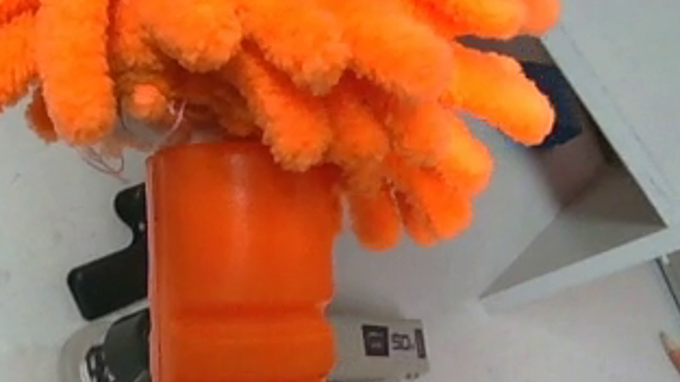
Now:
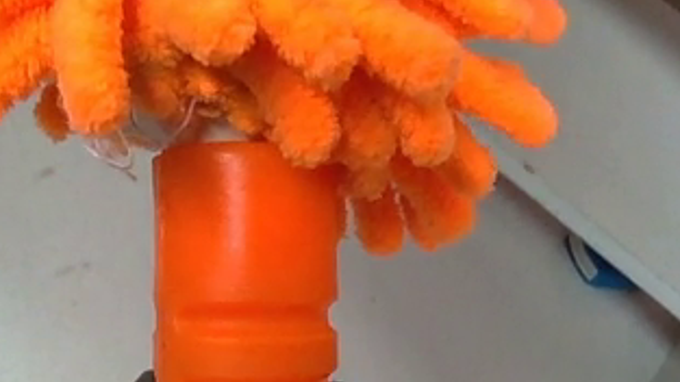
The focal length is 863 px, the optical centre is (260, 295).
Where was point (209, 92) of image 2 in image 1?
moved
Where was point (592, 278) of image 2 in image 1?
hidden
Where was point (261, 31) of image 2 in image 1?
moved
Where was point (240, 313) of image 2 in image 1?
moved
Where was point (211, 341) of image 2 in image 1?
moved
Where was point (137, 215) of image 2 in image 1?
out of view
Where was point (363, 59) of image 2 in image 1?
moved
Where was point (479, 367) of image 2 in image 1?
hidden
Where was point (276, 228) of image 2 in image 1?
moved
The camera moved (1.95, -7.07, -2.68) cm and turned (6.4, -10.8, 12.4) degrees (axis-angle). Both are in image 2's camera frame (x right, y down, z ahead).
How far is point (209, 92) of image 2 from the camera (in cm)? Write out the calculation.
Same point in image 1: it moved, so can't triangulate
Depth by eye ≈ 9.5 cm
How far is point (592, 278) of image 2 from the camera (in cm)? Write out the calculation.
Same point in image 1: hidden, so can't triangulate
Depth by eye ≈ 48.1 cm
